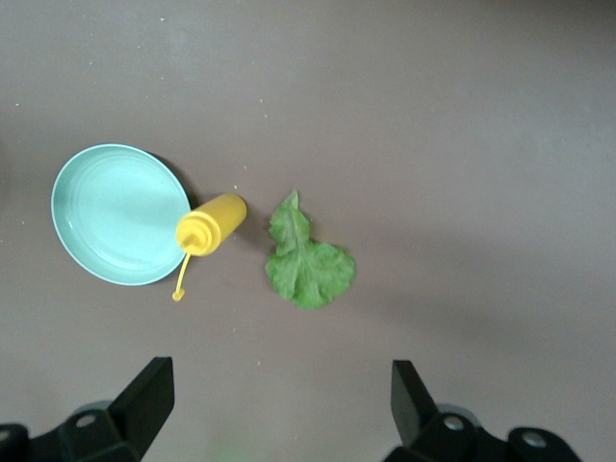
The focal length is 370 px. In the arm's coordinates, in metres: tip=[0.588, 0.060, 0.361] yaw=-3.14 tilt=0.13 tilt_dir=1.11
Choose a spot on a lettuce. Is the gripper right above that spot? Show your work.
Lettuce: pixel (306, 263)
Spot straight below the gripper: (315, 214)
Offset right in the image ≈ -0.013 m
Offset up in the image ≈ -0.069 m
Image right, in the arm's axes = (cos(yaw), sin(yaw)) = (cos(-3.14), sin(-3.14)) = (-1.000, -0.002)
Image up, in the arm's axes = (-sin(yaw), cos(yaw)) = (0.002, -1.000)
Move = offset right * image right + offset up * image up = -0.013 * (-1.000, -0.002) + (-0.069) * (0.002, -1.000) = (0.013, 0.069) m
New position = tip + move = (0.588, 0.060) + (0.013, 0.069) = (0.601, 0.129) m
Distance to move = sqrt(0.013^2 + 0.069^2) = 0.070 m
Lined up (within 0.02 m)? 0.070 >= 0.02, so no
